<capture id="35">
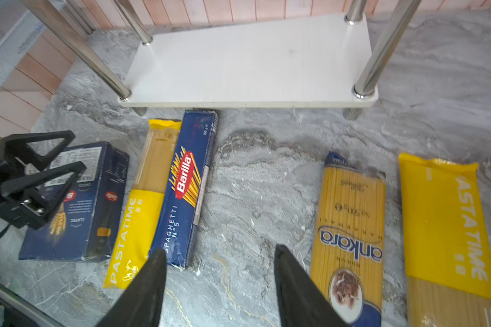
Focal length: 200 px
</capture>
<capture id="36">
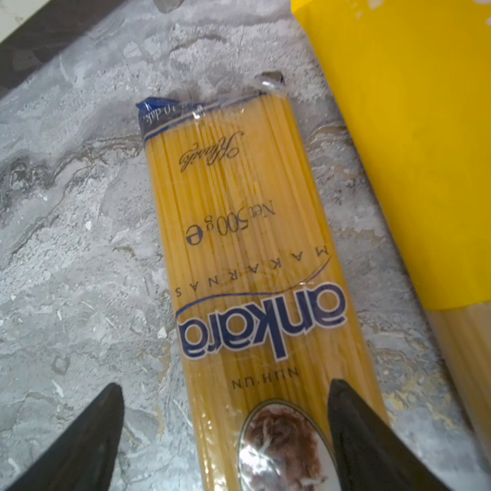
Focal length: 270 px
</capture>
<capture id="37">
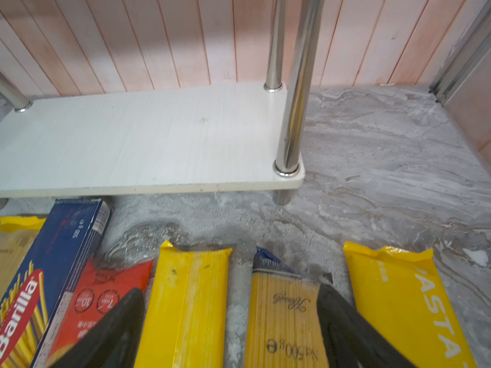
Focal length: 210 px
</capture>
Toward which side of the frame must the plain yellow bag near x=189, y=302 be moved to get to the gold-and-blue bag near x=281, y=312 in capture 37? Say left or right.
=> Right
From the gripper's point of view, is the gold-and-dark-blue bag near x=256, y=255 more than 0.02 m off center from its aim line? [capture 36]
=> Yep
